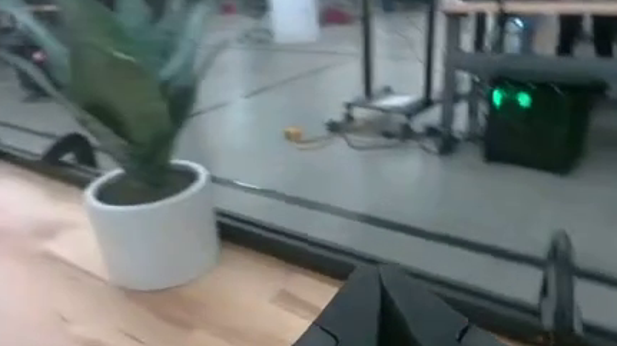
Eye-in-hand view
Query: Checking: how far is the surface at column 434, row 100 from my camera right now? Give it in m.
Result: 3.37 m
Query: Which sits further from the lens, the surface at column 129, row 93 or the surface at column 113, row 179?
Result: the surface at column 113, row 179
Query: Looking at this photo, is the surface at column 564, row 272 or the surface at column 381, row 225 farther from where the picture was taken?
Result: the surface at column 381, row 225
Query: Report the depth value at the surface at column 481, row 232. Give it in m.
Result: 1.95 m
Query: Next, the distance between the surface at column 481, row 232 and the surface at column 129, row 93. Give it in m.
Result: 1.88 m
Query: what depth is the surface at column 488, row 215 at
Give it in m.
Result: 2.08 m
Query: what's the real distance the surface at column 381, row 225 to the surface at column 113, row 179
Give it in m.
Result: 1.78 m
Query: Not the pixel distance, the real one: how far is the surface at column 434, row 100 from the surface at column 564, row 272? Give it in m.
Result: 3.22 m
